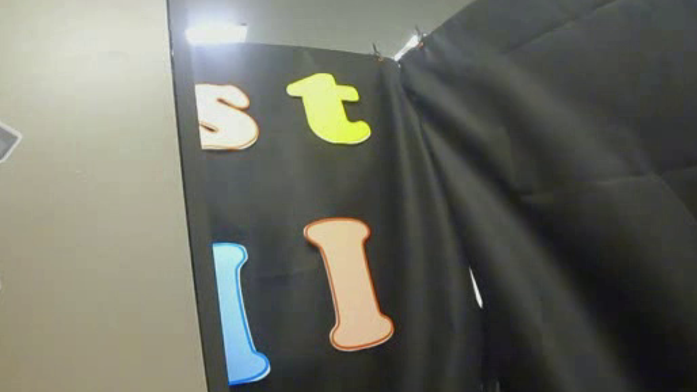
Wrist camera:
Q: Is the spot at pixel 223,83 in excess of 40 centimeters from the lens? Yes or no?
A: yes
